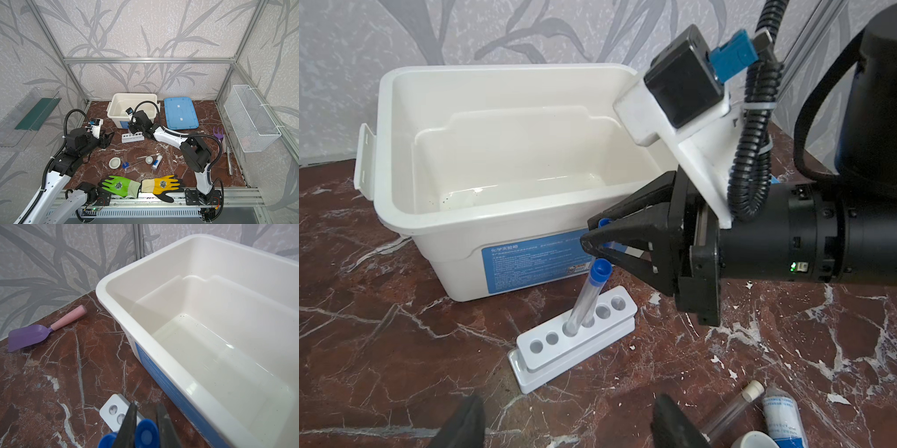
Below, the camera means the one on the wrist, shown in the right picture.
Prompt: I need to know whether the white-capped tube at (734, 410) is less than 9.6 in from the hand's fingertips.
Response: no

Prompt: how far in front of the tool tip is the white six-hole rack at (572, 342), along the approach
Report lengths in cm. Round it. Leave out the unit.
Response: 18

